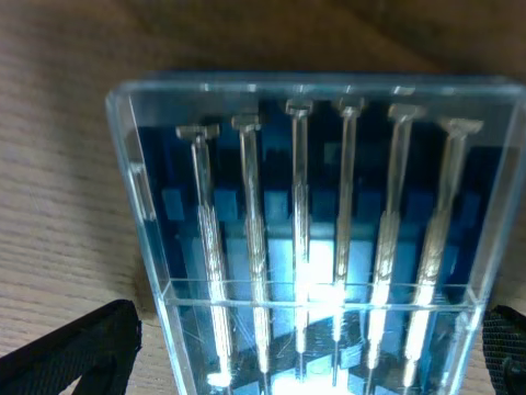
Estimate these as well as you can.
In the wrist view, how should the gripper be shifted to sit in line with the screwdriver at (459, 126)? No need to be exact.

Right: 3 cm, then up: 6 cm

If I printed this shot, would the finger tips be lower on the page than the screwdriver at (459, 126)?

Yes

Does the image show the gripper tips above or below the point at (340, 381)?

Above

